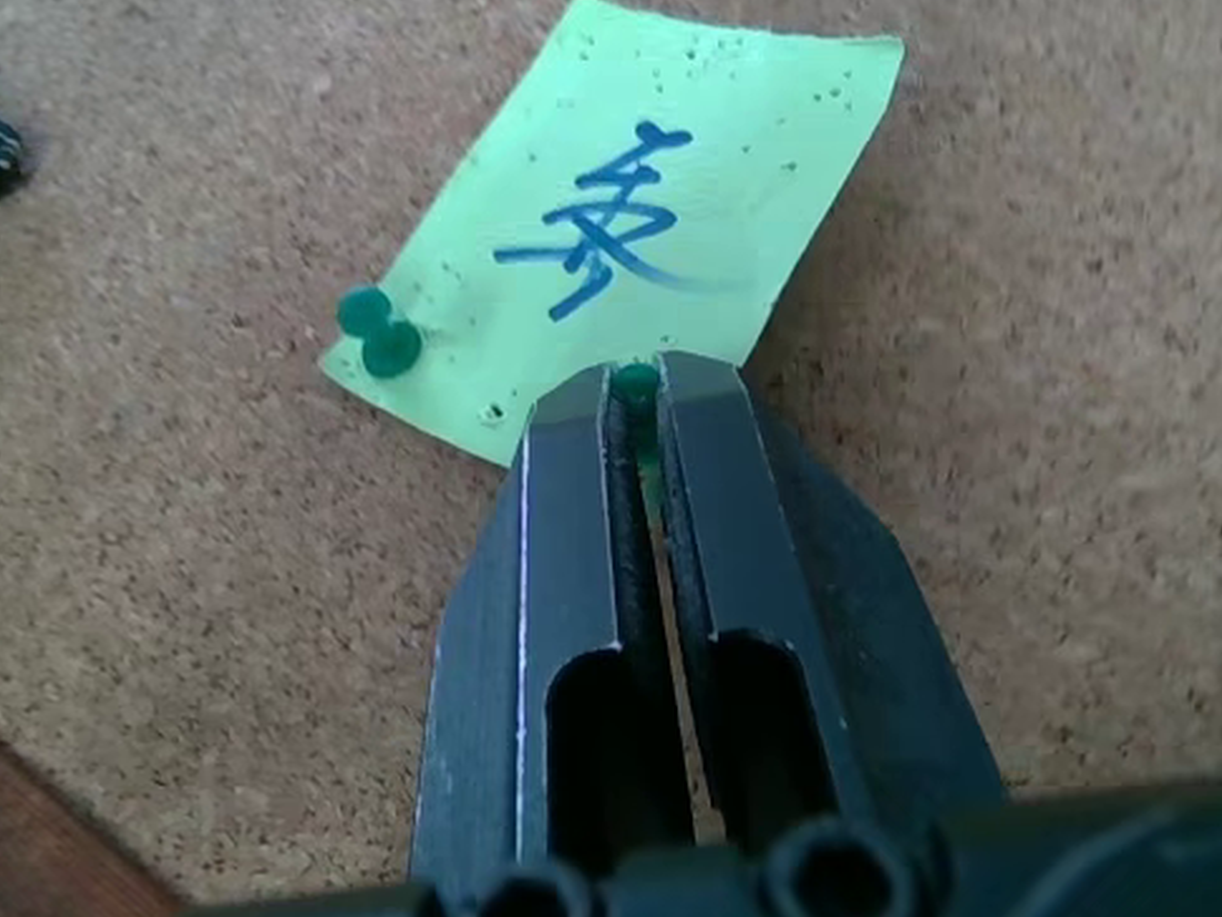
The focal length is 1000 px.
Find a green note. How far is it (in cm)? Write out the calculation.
Location: (633, 215)
Opposite edges: (470, 450), (763, 31)
Size in the image = sqrt((763 - 470)**2 + (450 - 31)**2) = 511 px
Real size ~ 7.1 cm
Depth = focal length * real size / size in the image = 1000 * 7.1 / 511 = 13.9 cm
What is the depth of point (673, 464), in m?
0.079
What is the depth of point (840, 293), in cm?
13.1
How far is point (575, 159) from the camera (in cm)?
14.3
